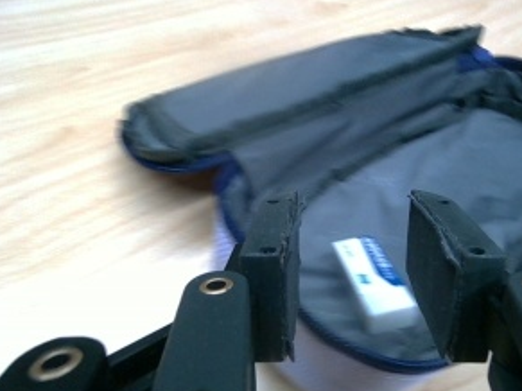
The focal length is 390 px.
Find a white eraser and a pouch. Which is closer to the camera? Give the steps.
White eraser: pixel (382, 295), depth ~ 14.8 cm
Pouch: pixel (375, 115), depth ~ 21.6 cm
Depths: 14.8 < 21.6
Closer: white eraser
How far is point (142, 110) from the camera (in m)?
0.219
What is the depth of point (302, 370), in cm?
13.7
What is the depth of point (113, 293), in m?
0.165
